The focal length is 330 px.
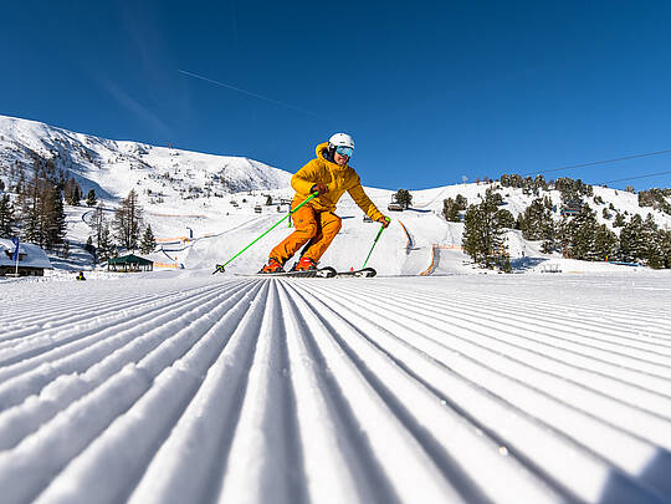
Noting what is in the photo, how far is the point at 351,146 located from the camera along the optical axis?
790 centimetres

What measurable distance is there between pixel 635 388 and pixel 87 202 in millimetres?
93008

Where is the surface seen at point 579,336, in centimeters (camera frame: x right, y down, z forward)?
(123, 43, 164)

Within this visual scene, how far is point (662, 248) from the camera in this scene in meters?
40.2

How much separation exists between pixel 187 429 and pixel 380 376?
0.64 m

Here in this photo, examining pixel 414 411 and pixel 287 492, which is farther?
pixel 414 411

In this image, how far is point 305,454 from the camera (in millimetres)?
696

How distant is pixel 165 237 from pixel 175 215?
1337 centimetres

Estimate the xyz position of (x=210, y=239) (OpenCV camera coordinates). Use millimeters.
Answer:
(-11578, -1136, 31546)

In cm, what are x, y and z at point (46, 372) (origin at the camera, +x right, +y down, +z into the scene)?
(-94, 39, 112)

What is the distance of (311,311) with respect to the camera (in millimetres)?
2578

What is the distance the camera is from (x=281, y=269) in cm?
910

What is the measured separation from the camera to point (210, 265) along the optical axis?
82.2 feet

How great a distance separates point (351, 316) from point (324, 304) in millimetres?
703

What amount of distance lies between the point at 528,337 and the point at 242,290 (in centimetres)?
339

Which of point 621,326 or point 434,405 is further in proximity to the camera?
point 621,326

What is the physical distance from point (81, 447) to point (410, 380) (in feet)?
2.81

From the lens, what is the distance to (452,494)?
560 mm

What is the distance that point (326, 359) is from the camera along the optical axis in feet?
4.49

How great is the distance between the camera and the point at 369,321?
84.0 inches

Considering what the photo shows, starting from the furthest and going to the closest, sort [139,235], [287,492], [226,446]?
[139,235] > [226,446] > [287,492]

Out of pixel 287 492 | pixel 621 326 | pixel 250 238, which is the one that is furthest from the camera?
pixel 250 238

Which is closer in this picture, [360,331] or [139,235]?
[360,331]
